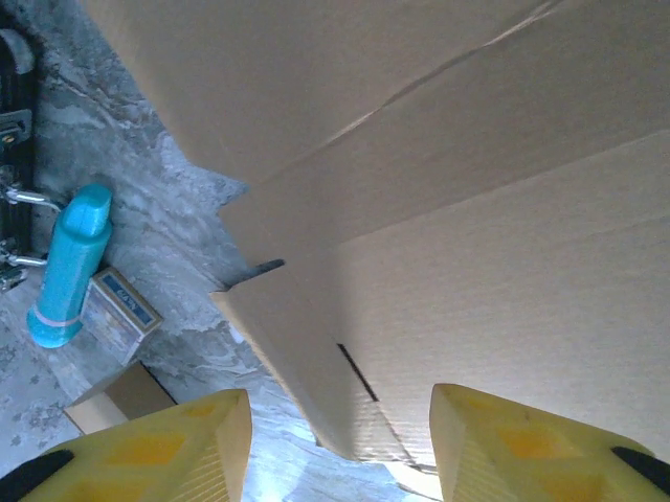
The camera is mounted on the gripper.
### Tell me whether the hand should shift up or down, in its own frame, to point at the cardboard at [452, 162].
Up.

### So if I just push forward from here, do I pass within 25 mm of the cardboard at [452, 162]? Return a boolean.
False

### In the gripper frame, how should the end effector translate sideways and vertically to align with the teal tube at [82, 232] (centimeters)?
Left by 16.3 cm, down by 2.8 cm.

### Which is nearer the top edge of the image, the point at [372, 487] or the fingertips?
The fingertips.

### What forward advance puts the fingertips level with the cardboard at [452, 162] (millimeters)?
~72 mm.

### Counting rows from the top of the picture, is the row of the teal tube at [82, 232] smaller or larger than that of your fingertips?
Smaller.

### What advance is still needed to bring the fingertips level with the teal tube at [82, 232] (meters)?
~0.171 m.

